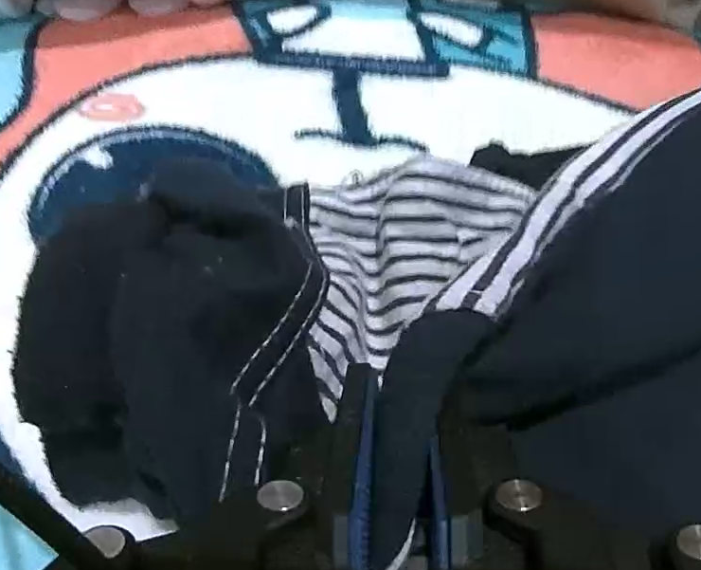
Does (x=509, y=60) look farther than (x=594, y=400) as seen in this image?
Yes

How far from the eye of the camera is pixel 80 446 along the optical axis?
0.442 feet

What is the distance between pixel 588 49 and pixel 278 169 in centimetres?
19.7

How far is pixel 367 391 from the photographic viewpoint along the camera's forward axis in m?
0.11

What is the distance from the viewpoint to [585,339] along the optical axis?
13.4 cm

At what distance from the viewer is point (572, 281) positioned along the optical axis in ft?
0.46

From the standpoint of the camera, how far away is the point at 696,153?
0.15m

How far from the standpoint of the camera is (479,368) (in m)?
0.13

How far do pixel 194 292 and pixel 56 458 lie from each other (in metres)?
0.06

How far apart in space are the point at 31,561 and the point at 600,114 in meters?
0.29

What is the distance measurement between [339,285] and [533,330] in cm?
5.2

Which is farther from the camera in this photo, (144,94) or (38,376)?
(144,94)

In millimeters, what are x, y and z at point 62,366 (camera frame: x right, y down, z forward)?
(-72, 22, 133)

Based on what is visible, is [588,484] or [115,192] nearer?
[588,484]

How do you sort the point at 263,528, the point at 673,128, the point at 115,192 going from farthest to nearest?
the point at 115,192
the point at 673,128
the point at 263,528

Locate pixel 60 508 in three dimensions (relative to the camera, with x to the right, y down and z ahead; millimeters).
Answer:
(-80, 62, 137)

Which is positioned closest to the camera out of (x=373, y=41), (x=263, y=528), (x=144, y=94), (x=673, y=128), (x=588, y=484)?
(x=263, y=528)

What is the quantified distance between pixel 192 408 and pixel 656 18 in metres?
0.37

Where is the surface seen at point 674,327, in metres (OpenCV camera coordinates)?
(0.086, 0.013, 0.139)

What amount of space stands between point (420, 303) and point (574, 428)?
0.05m

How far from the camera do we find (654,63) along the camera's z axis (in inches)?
11.35

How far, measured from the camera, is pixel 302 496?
81 mm

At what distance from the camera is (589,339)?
0.440ft
